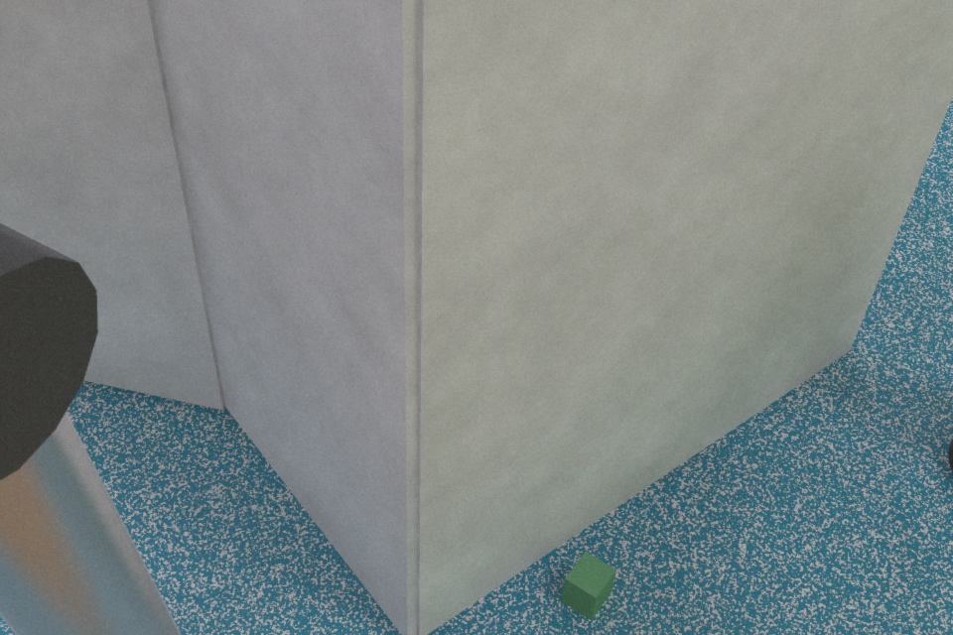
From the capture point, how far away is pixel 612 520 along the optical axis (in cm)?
106.3

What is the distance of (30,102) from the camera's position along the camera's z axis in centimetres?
87.9

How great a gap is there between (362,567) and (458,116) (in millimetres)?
471

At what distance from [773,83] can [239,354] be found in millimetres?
428

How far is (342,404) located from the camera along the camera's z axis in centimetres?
85.8

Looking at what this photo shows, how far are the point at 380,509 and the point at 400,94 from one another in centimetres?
37.5

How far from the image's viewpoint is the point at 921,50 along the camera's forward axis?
0.87m

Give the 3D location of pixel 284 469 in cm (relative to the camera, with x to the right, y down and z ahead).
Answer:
(-14.2, 11.3, 105.4)

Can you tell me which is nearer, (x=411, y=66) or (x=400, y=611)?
(x=411, y=66)

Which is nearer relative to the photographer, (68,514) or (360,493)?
(68,514)

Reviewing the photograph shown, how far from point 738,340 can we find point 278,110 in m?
0.42

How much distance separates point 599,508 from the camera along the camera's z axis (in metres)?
1.05

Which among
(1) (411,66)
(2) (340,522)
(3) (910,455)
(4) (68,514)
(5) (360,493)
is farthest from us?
(3) (910,455)

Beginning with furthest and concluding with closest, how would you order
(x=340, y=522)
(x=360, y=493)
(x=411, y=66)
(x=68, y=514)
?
(x=340, y=522) > (x=360, y=493) > (x=411, y=66) > (x=68, y=514)

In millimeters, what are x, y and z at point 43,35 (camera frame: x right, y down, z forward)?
(-253, -165, 831)

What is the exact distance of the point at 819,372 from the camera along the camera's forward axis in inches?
45.45

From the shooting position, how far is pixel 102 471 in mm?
1073

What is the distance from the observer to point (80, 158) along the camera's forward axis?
910 mm

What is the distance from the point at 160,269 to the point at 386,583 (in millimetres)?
267

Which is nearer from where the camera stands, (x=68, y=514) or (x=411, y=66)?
(x=68, y=514)

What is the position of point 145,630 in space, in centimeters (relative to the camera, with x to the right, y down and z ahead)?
(-14.4, 13.6, 61.7)

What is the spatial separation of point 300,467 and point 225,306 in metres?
0.13

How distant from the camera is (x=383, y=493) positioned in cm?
87.6
